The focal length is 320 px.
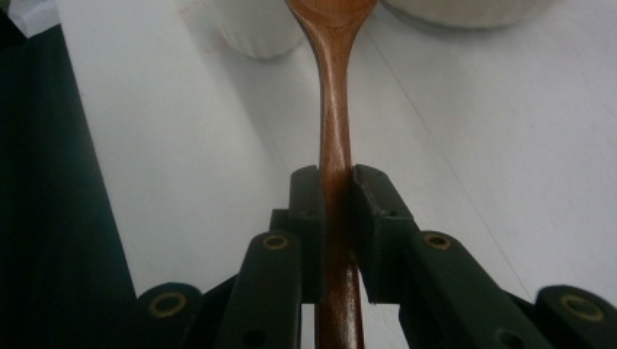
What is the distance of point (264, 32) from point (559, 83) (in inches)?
7.66

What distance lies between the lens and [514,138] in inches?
7.79

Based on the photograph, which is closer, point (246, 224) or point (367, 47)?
point (246, 224)

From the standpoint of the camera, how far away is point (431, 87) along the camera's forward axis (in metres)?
0.209

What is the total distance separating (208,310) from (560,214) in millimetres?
209

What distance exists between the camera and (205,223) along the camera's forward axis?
189 millimetres

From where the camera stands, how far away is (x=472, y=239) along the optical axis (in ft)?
0.598

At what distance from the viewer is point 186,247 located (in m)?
0.185

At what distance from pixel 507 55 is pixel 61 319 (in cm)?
38.6

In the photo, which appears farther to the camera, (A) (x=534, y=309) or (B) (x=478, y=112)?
(B) (x=478, y=112)

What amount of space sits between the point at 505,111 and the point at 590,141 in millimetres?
53

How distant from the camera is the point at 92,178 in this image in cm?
27.7

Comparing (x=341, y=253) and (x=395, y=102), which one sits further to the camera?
(x=395, y=102)

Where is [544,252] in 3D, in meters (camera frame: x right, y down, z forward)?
(0.136, 0.045, 0.179)

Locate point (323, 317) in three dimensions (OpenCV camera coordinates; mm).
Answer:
(4, 39, 85)

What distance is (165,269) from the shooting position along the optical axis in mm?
183

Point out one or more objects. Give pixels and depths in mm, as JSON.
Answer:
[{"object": "handle", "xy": [333, 131], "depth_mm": 95}]

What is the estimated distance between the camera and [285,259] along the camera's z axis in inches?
2.54
